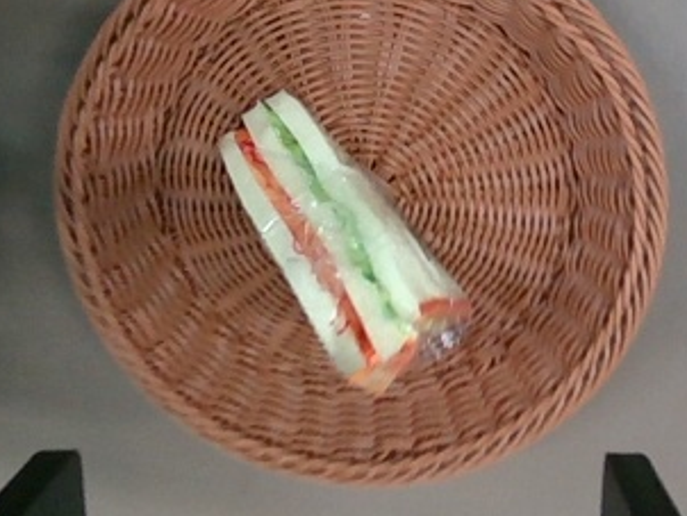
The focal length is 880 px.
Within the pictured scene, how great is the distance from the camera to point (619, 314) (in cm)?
41.7

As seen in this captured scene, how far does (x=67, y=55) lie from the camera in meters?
0.468

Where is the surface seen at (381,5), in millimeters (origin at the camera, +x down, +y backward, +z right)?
(-124, -423, 19)

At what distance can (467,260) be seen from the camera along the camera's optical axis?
462 mm

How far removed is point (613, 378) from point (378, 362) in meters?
0.189

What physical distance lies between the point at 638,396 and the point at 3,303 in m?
0.367

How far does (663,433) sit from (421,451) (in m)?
0.146

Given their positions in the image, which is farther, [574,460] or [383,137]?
[574,460]

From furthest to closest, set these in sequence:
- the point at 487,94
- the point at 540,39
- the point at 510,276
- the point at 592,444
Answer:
the point at 592,444, the point at 510,276, the point at 487,94, the point at 540,39

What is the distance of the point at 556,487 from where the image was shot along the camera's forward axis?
0.524 m

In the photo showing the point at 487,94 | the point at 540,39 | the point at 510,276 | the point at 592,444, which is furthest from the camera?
the point at 592,444

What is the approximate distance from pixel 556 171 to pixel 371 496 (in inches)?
9.07

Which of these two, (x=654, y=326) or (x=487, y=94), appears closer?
(x=487, y=94)

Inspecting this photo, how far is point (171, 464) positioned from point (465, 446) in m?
0.192

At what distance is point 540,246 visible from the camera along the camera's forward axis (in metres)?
0.457

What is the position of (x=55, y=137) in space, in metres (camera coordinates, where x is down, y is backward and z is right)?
(-0.066, -0.485, -0.154)

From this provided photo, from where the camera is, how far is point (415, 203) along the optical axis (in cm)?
45.5

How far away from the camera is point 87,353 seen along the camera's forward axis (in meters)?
0.532

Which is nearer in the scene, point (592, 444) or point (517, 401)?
point (517, 401)

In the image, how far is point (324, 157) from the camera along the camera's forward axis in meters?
0.407

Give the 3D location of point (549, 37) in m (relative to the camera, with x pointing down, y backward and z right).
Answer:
(-0.101, -0.392, 0.094)

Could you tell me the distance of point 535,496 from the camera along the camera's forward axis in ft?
1.733

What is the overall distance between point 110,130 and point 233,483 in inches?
9.22
